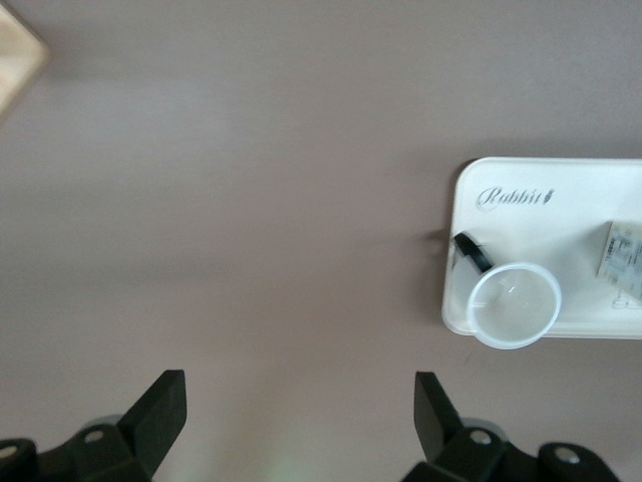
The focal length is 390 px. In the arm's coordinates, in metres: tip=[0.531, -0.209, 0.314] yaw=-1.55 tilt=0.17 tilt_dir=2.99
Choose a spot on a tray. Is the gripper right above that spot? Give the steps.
Tray: at (561, 192)
Where the gripper would land: (323, 229)
Offset right in the image ≈ 0.278 m
Offset up in the image ≈ 0.041 m
Image right, in the arm's axes = (cos(yaw), sin(yaw)) = (cos(-1.55), sin(-1.55)) = (0.021, -1.000)
Image up, in the arm's axes = (-sin(yaw), cos(yaw)) = (1.000, 0.021)
Move = offset right × image right + offset up × image up = 0.278 × (0.021, -1.000) + 0.041 × (1.000, 0.021) = (0.047, -0.277) m
New position = tip + move = (0.531, -0.209) + (0.047, -0.277) = (0.578, -0.486) m
Length of the move = √(0.047² + (-0.277)²) = 0.281 m
Lined up (within 0.02 m)? 0.281 ≥ 0.02, so no
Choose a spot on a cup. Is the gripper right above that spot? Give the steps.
Cup: at (513, 304)
Where the gripper would land: (323, 229)
Offset right in the image ≈ 0.231 m
Offset up in the image ≈ -0.094 m
Image right, in the arm's axes = (cos(yaw), sin(yaw)) = (cos(-1.55), sin(-1.55)) = (0.021, -1.000)
Image up, in the arm's axes = (-sin(yaw), cos(yaw)) = (1.000, 0.021)
Move = offset right × image right + offset up × image up = 0.231 × (0.021, -1.000) + (-0.094) × (1.000, 0.021) = (-0.089, -0.233) m
New position = tip + move = (0.531, -0.209) + (-0.089, -0.233) = (0.442, -0.442) m
Length of the move = √((-0.089)² + (-0.233)²) = 0.249 m
Lined up (within 0.02 m)? 0.249 ≥ 0.02, so no
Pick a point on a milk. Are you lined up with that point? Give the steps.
Milk: at (627, 252)
Where the gripper would land: (323, 229)
Offset right in the image ≈ 0.339 m
Offset up in the image ≈ -0.022 m
Image right, in the arm's axes = (cos(yaw), sin(yaw)) = (cos(-1.55), sin(-1.55)) = (0.021, -1.000)
Image up, in the arm's axes = (-sin(yaw), cos(yaw)) = (1.000, 0.021)
Move = offset right × image right + offset up × image up = 0.339 × (0.021, -1.000) + (-0.022) × (1.000, 0.021) = (-0.015, -0.339) m
New position = tip + move = (0.531, -0.209) + (-0.015, -0.339) = (0.516, -0.548) m
Length of the move = √((-0.015)² + (-0.339)²) = 0.339 m
Lined up (within 0.02 m)? 0.339 ≥ 0.02, so no
